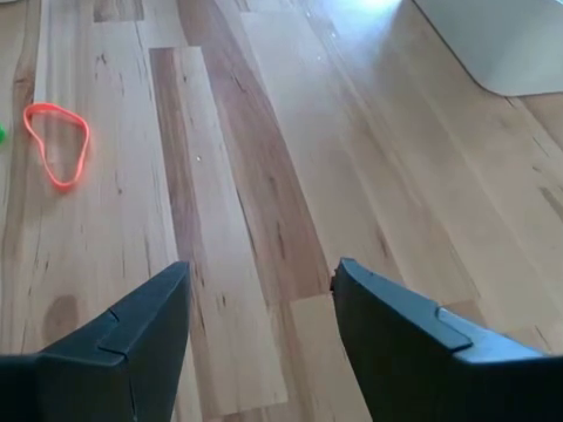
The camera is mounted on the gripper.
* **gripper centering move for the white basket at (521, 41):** 20.8 centimeters to the right and 7.6 centimeters up
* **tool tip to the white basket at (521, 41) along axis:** 21.5 centimeters
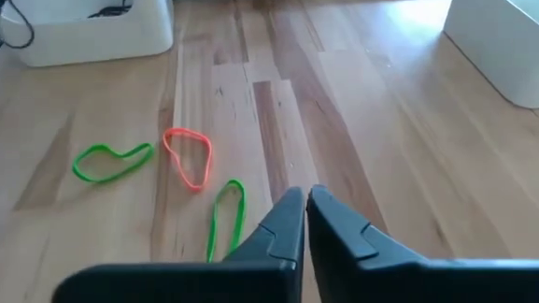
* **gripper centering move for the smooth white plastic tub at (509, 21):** 22.8 centimeters to the right and 6.9 centimeters up
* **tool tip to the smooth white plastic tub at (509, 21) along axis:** 24.3 centimeters
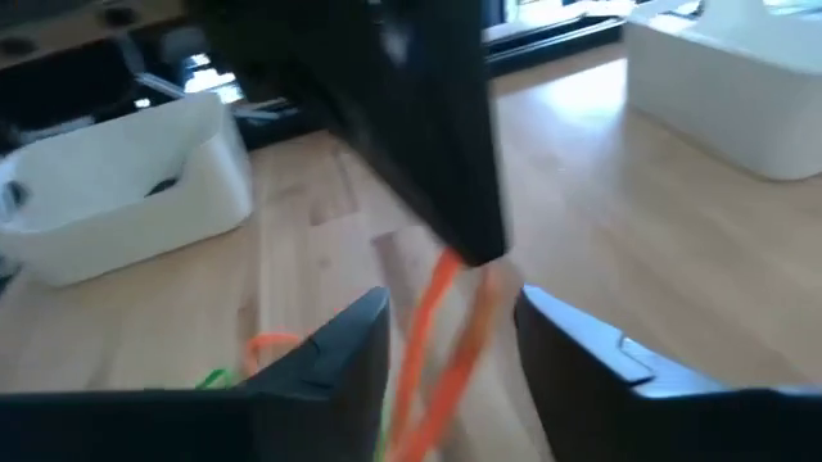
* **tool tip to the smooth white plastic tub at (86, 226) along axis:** 20.3 centimeters
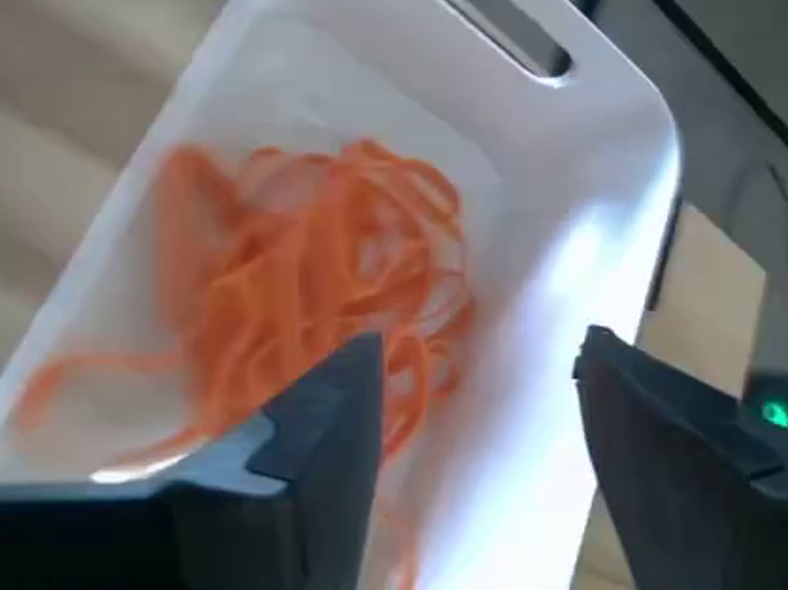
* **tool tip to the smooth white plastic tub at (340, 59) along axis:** 13.7 centimeters
